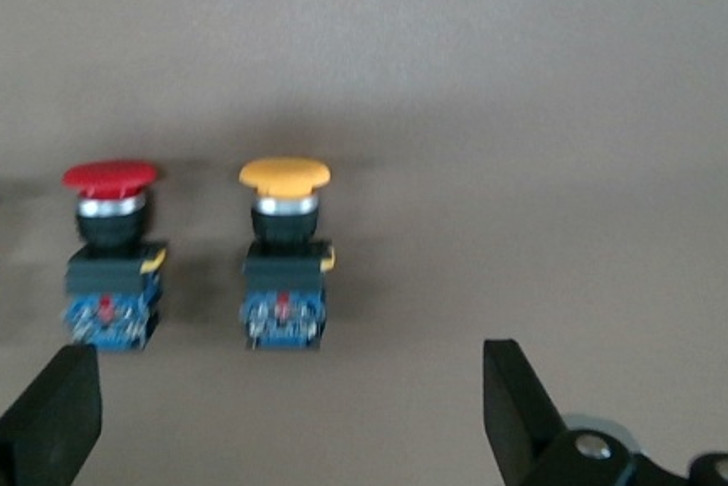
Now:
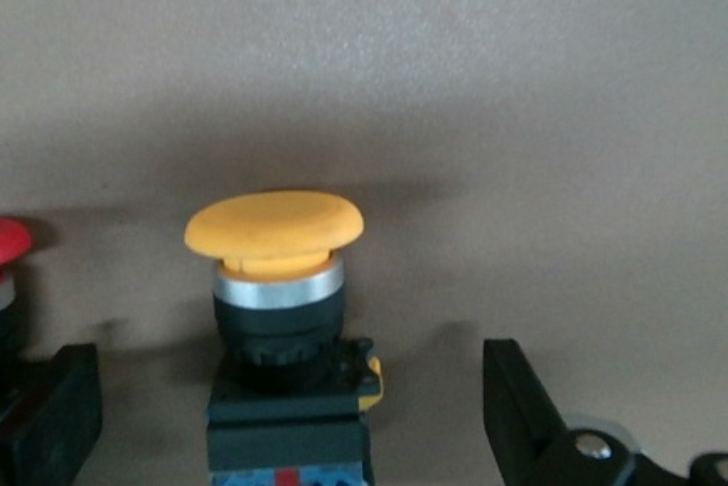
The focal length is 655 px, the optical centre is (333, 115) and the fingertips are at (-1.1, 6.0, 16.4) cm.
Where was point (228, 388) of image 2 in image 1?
[255, 252]
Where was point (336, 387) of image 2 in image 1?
[311, 256]
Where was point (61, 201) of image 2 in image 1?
[170, 154]
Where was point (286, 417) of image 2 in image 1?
[284, 268]
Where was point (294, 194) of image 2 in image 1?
[297, 158]
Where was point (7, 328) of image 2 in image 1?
[142, 218]
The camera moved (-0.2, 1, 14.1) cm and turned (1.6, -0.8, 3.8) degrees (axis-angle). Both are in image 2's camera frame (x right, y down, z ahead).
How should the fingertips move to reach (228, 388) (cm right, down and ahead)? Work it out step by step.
Match in image 1: (255, 252)
Lens distortion: small
Corrected for the turn = (255, 252) rotated by (-1.6, 0.8, -3.8) degrees = (274, 276)
Shift in y = 276 - 388 = -112 px
Pixels from centre = 276 - 115 = 161 px
Depth = (focal length * move down - pixels from centre * move ahead) / shift = (655 * 1 - 161 * 14.1) / (-112) = (655 - 2270.1) / (-112) = -1615.1 / (-112) = 14.4 cm
Right of the camera = (x - centre x) * depth / focal length = (228 - 333) * 14.4 / 655 = -2.3 cm
Down from the camera = (y - centre y) * depth / focal length = (388 - 115) * 14.4 / 655 = 6.0 cm
Offset = (right, down, depth) - fingertips = (-2.3, 6.0, 14.4) - (-1.1, 6.0, 16.4) = (-1.2, 0.0, -2.0) cm
Between the fingers? yes
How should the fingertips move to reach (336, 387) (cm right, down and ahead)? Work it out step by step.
Match in image 1: (311, 256)
Lens distortion: small
Corrected for the turn = (311, 256) rotated by (-1.6, 0.8, -3.8) degrees = (330, 276)
Shift in y = 276 - 387 = -111 px
Pixels from centre = 276 - 115 = 161 px
Depth = (focal length * move down - pixels from centre * move ahead) / shift = (655 * 1 - 161 * 14.1) / (-111) = (655 - 2270.1) / (-111) = -1615.1 / (-111) = 14.6 cm
Right of the camera = (x - centre x) * depth / focal length = (336 - 333) * 14.6 / 655 = 0.1 cm
Down from the camera = (y - centre y) * depth / focal length = (387 - 115) * 14.6 / 655 = 6.1 cm
Offset = (right, down, depth) - fingertips = (0.1, 6.1, 14.6) - (-1.1, 6.0, 16.4) = (1.2, 0.1, -1.8) cm
Between the fingers? yes
